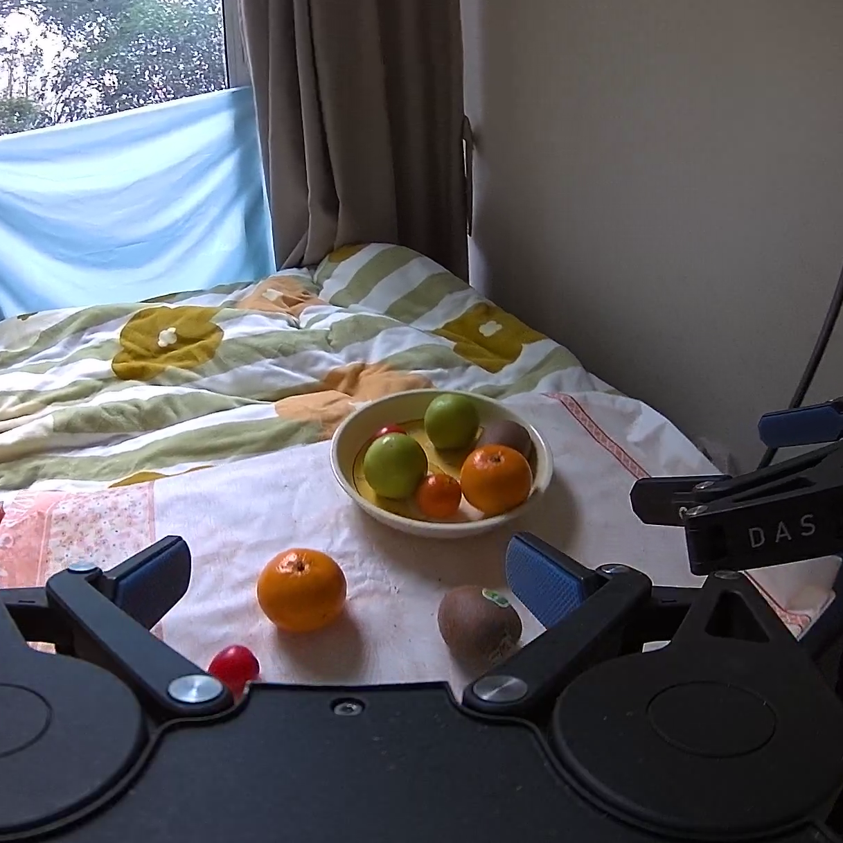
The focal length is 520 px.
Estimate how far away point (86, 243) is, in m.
1.374
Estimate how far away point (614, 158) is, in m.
0.902
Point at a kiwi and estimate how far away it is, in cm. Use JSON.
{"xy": [500, 431], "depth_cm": 45.5}
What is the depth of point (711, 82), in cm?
59.6
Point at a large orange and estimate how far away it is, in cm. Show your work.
Position in the image: (300, 588)
Edge pixels: (256, 589), (345, 589)
Span in pixels = 345 - 256 = 89 px
Physical span ≈ 6.0 cm
Depth = focal length * physical span / span in pixels = 520 * 6.0 / 89 = 35.1 cm
